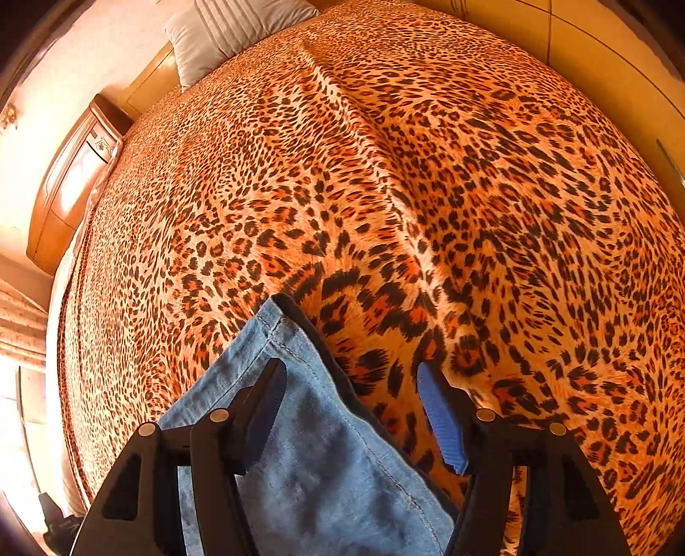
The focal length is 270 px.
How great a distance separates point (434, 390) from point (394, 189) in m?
0.12

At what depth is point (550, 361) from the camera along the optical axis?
4.24 inches

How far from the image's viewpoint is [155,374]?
0.20 meters

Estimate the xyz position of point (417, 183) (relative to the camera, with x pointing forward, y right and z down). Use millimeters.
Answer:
(172, 52, -66)

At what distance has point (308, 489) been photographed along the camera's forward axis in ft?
0.40

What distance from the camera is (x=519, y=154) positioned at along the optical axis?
0.501 ft

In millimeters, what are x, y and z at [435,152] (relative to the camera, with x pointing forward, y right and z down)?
(176, 69, -96)

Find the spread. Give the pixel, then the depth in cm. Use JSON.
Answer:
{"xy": [429, 169], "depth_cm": 17.4}

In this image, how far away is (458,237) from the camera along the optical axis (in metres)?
0.15

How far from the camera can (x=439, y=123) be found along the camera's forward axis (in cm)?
18.4

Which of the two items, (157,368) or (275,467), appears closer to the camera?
(275,467)

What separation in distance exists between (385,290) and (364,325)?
0.078 feet

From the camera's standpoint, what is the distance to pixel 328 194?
19.2 centimetres

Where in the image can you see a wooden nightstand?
[71, 182]

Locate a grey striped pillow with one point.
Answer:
[231, 28]

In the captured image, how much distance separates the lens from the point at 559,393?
0.323ft

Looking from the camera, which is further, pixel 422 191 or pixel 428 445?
pixel 422 191

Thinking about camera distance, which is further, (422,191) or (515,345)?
(422,191)

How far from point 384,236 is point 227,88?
1.563 feet

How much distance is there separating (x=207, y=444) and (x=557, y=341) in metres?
0.17

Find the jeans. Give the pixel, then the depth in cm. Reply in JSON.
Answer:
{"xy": [322, 449], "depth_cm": 12.9}
